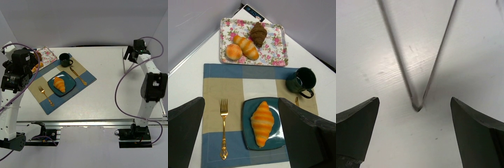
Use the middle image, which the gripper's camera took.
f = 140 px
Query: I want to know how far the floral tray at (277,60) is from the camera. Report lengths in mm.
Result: From where the picture was taken, the floral tray at (277,60) is about 614 mm away.
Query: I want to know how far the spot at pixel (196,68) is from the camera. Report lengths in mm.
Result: From where the picture was taken, the spot at pixel (196,68) is about 511 mm away.
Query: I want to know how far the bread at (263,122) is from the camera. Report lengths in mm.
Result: From where the picture was taken, the bread at (263,122) is about 460 mm away.
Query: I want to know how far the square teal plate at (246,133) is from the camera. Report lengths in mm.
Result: From where the picture was taken, the square teal plate at (246,133) is about 474 mm away.
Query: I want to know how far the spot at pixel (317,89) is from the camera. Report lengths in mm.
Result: From where the picture was taken, the spot at pixel (317,89) is about 633 mm away.
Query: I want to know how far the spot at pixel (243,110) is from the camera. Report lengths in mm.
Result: From where the picture was taken, the spot at pixel (243,110) is about 492 mm away.
